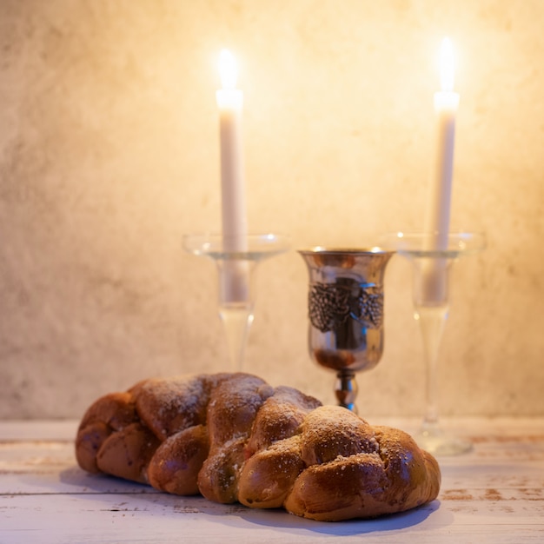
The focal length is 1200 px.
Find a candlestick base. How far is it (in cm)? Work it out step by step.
Pixel: (433, 319)
Edge pixels: (426, 234), (438, 454)
Apparent span = √((438 − 426)² + (454 − 234)²) = 220 px
Physical span ≈ 18.1 cm
Depth = focal length × physical span / apparent span = 1200 × 18.1 / 220 = 98.7 cm
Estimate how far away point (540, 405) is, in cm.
114.3
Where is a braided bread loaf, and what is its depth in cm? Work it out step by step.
Pixel: (255, 449)
Edge pixels: (83, 421), (438, 478)
Apparent span = √((438 − 83)² + (478 − 421)²) = 360 px
Physical span ≈ 25.3 cm
Depth = focal length × physical span / apparent span = 1200 × 25.3 / 360 = 84.3 cm
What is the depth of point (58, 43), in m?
1.098
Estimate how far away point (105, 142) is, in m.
1.109
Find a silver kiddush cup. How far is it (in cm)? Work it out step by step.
Pixel: (346, 313)
Edge pixels: (342, 248), (349, 408)
Apparent span = √((349 − 342)² + (408 − 248)²) = 160 px
Physical span ≈ 12.5 cm
Depth = focal length × physical span / apparent span = 1200 × 12.5 / 160 = 93.8 cm
